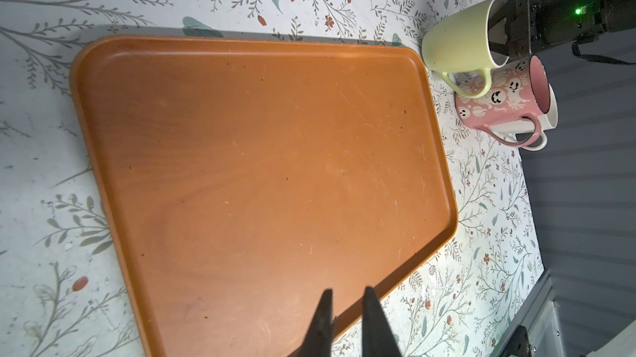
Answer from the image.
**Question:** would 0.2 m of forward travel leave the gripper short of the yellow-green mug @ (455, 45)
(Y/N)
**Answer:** Y

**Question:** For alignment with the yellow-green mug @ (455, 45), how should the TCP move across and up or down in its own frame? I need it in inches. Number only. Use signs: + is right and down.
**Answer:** [5.9, -2.2]

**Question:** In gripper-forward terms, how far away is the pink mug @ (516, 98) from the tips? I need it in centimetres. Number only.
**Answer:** 30.9

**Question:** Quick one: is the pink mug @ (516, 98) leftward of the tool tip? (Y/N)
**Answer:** N

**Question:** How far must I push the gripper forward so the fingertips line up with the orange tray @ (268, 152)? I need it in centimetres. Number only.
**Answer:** 14.6

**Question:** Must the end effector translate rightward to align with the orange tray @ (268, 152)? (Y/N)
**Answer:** N

